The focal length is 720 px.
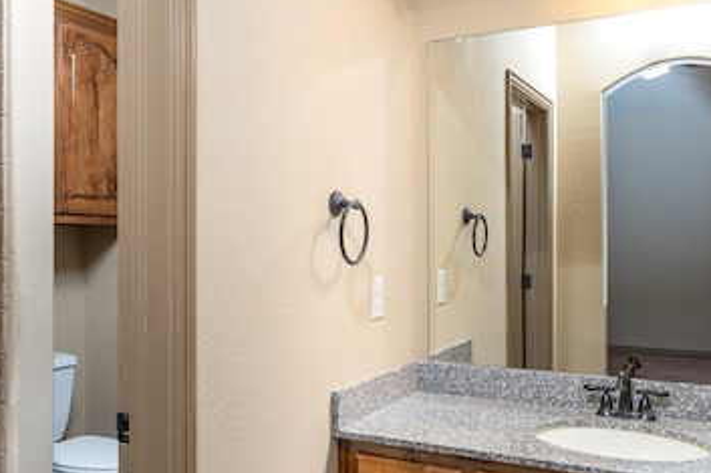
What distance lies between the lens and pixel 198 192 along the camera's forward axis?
131 cm

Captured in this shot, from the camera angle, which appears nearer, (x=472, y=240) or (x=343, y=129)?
(x=343, y=129)

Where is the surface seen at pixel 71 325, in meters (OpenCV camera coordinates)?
(-1.37, 0.43, 3.36)

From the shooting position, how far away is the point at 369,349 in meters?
1.97

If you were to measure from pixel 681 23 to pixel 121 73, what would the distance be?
146cm

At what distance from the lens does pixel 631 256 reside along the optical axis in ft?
6.78

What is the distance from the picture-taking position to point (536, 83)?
2.14m

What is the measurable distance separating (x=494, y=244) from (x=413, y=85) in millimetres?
552

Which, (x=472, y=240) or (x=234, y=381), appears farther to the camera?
(x=472, y=240)

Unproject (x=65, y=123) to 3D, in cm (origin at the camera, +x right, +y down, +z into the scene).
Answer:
(-120, -46, 289)

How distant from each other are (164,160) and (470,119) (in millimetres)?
1207

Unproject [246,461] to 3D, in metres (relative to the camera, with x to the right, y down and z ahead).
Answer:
(-0.22, 0.46, 1.45)

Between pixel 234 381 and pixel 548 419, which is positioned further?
pixel 548 419

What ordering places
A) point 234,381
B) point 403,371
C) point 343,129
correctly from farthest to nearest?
point 403,371 → point 343,129 → point 234,381

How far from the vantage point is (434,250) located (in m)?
2.25

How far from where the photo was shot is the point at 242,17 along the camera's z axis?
145cm

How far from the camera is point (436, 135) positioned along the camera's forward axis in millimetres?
2260

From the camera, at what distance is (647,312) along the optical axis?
203 cm

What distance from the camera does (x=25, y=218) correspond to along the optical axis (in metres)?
2.07

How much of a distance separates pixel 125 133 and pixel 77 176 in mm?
1804

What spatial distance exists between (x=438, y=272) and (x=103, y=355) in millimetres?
1891

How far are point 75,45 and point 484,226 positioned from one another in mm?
1900

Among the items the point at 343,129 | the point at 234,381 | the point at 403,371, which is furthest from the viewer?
the point at 403,371
